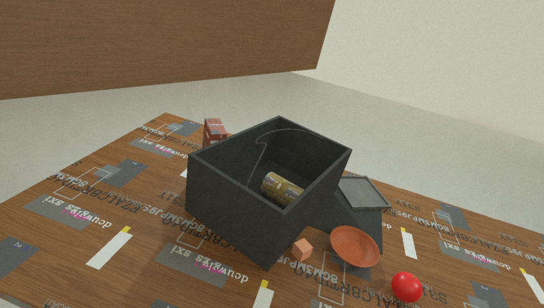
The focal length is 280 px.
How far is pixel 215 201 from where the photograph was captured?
61.9 cm

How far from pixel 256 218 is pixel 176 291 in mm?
203

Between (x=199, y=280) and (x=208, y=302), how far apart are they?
49 mm

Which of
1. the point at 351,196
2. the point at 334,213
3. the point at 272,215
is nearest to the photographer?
the point at 272,215

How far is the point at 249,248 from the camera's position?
0.607m

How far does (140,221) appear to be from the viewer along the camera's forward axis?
0.650 metres

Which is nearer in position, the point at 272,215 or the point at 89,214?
the point at 272,215

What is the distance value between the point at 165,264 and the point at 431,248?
69.3 centimetres

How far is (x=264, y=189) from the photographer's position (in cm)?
78.6

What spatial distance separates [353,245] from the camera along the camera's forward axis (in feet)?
2.346

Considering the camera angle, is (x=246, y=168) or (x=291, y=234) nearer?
(x=291, y=234)

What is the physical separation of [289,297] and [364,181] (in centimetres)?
55.1

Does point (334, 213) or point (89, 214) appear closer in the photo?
point (89, 214)

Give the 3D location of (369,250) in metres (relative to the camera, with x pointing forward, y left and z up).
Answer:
(0.700, -0.244, -0.243)

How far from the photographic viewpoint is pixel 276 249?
1.901ft

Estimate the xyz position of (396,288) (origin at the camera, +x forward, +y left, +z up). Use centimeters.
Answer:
(59.9, -26.7, -28.9)

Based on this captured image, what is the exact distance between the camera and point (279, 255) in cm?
62.6

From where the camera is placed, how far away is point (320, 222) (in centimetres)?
76.9

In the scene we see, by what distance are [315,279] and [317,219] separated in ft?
0.627

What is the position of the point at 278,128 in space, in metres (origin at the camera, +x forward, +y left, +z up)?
(0.915, -0.022, 0.083)

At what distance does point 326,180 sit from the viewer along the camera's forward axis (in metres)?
0.696

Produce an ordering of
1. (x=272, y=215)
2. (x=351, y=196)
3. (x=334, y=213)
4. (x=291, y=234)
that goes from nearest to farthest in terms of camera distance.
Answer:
(x=272, y=215) < (x=291, y=234) < (x=334, y=213) < (x=351, y=196)

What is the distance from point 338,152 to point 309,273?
0.356 m
